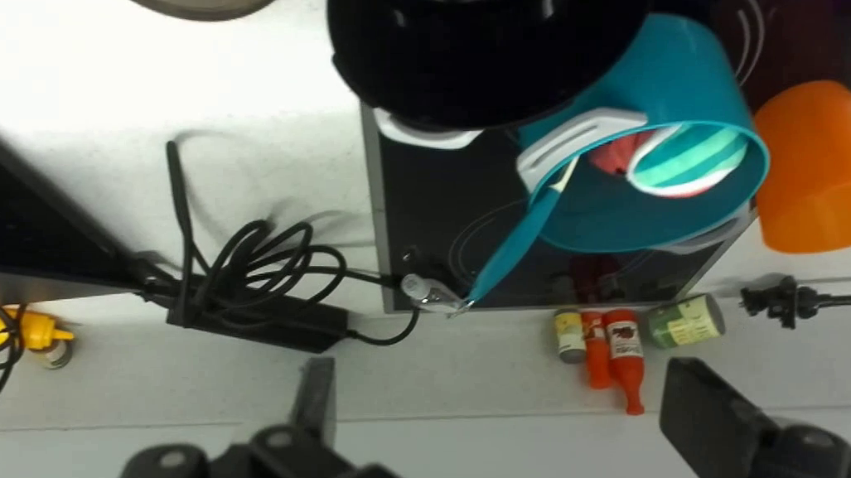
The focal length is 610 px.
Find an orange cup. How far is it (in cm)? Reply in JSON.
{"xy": [828, 169], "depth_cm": 31.5}
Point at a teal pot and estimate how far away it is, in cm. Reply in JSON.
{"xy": [678, 83], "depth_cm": 27.0}
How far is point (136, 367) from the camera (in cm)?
69.0
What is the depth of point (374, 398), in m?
0.659
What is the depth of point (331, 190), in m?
0.453
